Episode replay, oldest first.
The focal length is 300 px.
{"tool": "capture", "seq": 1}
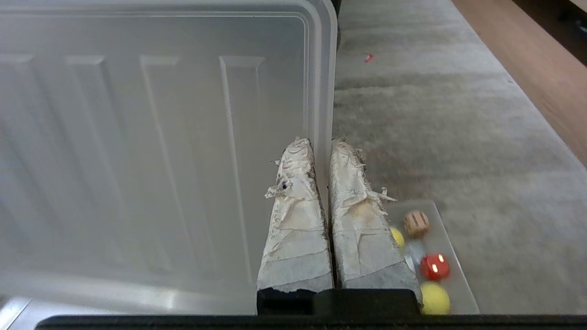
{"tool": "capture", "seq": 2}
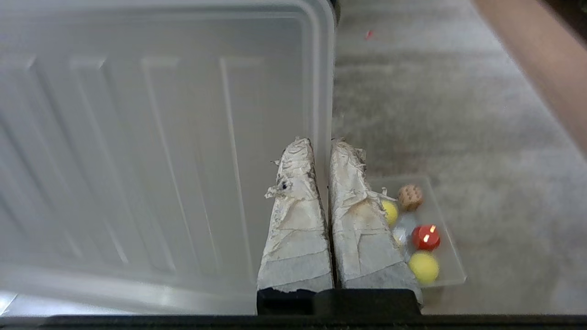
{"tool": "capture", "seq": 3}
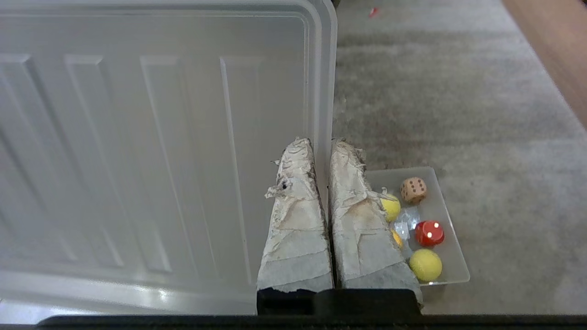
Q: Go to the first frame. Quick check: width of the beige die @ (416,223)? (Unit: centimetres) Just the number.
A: 5.9
